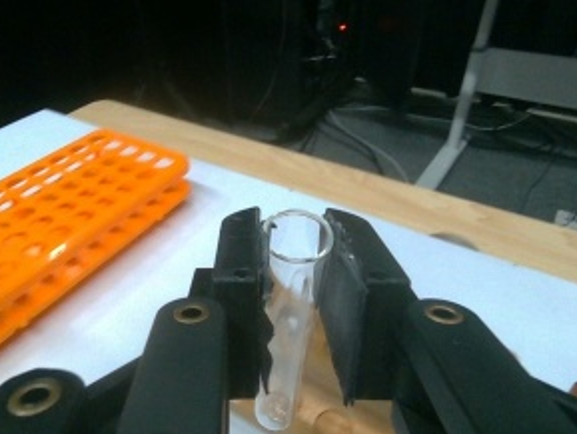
Out of point (146, 269) and point (268, 149), the one further from the camera is point (268, 149).
The 3D distance between point (268, 149) and point (146, 269) comes to 24.5 cm.
The camera is separated from the orange rack seen at (34, 225) by 30.9 cm.
From the viewpoint of this photo, point (172, 171) is 36.9 cm away.
Point (334, 293) and point (170, 133) differ in depth, and the closer of them is point (334, 293).
